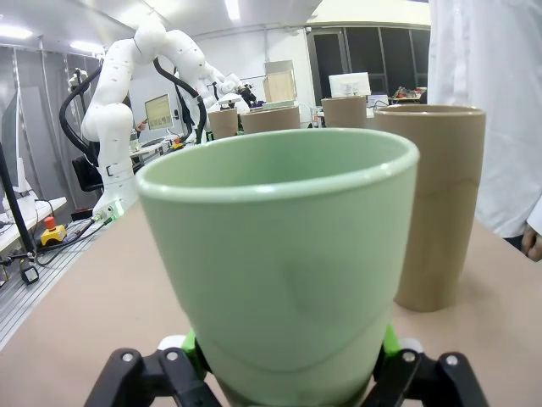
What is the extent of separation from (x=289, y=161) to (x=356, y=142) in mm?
27

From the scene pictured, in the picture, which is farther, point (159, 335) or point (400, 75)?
point (400, 75)

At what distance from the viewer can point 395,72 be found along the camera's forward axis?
5.09 metres

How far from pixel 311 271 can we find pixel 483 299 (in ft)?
0.83

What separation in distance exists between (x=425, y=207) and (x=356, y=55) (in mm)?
5809

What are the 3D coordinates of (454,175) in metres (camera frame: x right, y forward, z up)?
(0.119, 0.173, 0.023)

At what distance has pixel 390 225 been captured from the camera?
62 millimetres

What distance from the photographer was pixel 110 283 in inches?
13.78

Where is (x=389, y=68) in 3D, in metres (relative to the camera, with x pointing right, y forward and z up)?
(2.247, 5.075, 2.717)

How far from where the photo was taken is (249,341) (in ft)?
0.23

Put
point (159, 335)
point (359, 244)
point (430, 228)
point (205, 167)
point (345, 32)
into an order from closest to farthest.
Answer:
1. point (359, 244)
2. point (205, 167)
3. point (430, 228)
4. point (159, 335)
5. point (345, 32)

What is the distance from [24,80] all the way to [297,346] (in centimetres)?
472.7

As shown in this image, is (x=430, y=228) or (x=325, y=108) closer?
(x=430, y=228)

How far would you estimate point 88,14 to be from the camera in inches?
118.42

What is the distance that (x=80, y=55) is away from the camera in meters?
4.19

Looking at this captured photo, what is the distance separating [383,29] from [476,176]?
6.08 meters

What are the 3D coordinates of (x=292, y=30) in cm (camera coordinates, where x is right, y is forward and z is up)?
(38.2, 493.7, 333.1)

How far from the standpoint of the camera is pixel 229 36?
4.99 meters

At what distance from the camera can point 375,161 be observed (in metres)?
0.09

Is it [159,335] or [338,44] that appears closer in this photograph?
[159,335]

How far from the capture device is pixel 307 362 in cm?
7.3

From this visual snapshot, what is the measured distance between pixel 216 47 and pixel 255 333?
594.3 cm

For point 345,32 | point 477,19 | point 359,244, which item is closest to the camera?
point 359,244
